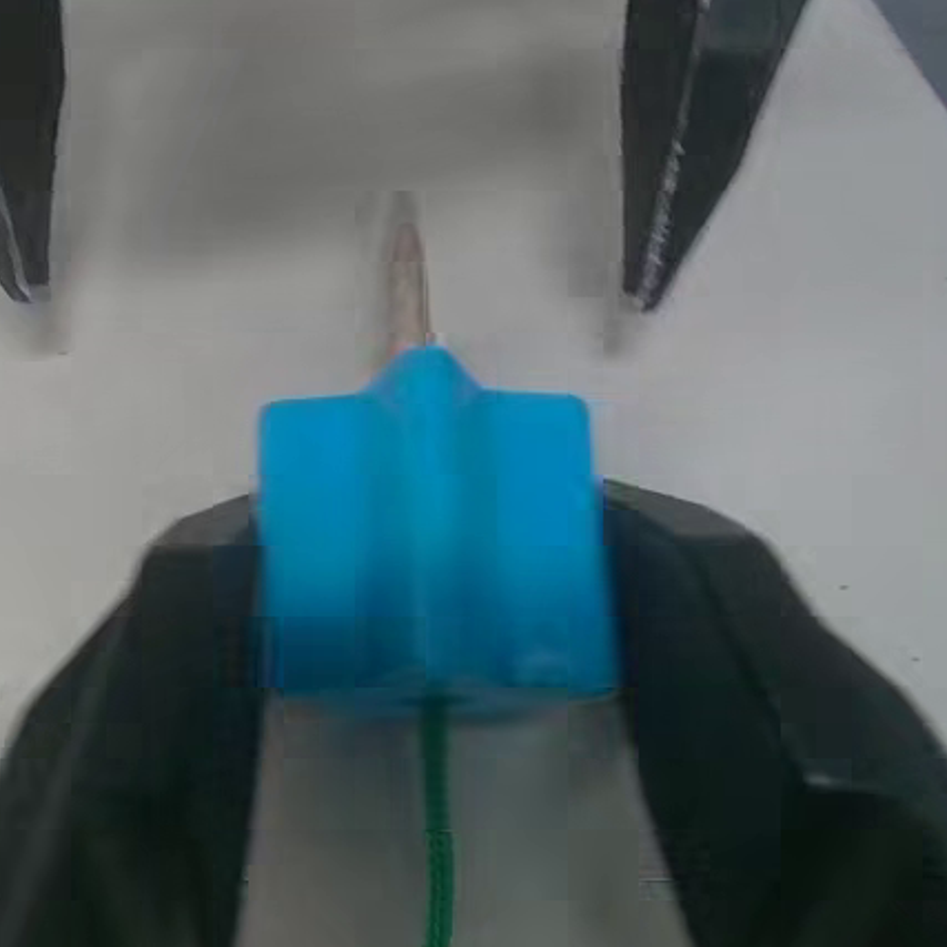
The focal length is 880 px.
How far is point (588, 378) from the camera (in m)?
0.108
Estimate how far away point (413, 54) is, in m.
0.136
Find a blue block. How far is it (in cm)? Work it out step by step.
Position in the image: (431, 504)
Edges: (430, 348), (439, 692)
Span in pixels = √((439 - 430)² + (692 - 348)²) = 344 px
Physical span ≈ 3.2 cm
Depth = focal length · physical span / span in pixels = 880 · 3.2 / 344 = 8.2 cm
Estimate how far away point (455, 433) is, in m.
0.082
